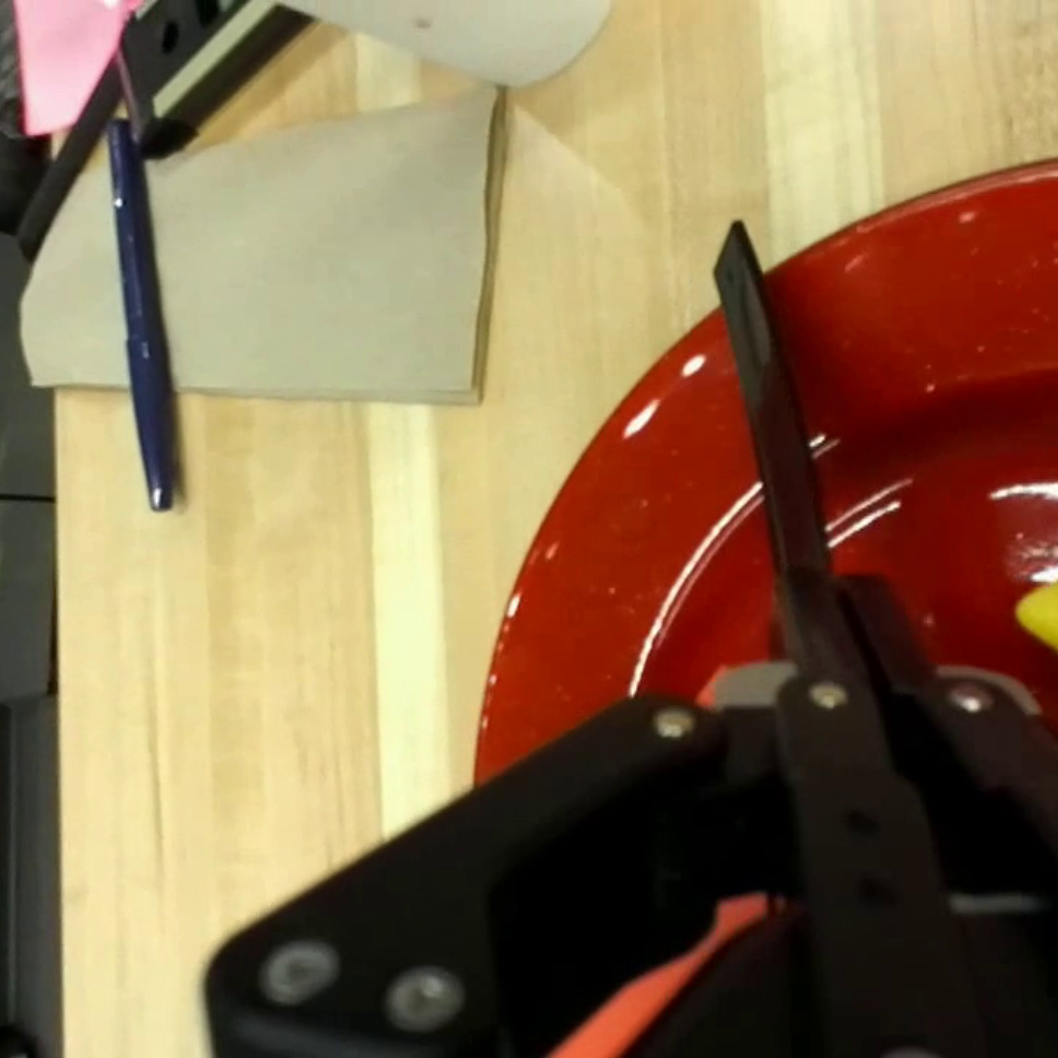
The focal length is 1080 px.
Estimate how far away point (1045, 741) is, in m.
0.12
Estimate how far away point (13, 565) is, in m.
2.20
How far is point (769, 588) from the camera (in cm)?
22.4
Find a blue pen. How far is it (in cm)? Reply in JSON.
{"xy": [152, 384], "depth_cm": 36.2}
